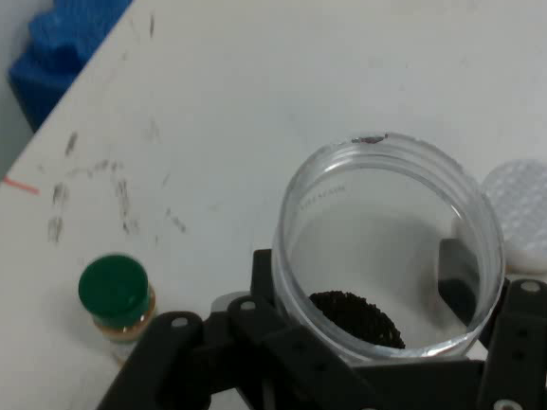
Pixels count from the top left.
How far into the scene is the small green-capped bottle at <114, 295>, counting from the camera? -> about 0.305m
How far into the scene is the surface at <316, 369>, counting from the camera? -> about 0.107m
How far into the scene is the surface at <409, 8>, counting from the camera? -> about 0.582m
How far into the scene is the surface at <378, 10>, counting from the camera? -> about 0.580m
